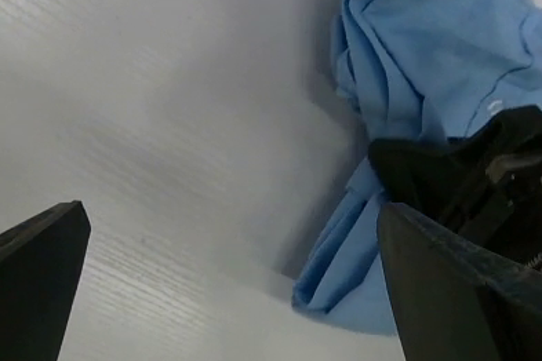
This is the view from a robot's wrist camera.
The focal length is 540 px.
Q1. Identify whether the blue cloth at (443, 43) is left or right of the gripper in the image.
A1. Right

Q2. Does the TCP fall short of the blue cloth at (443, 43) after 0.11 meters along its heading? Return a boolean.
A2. True

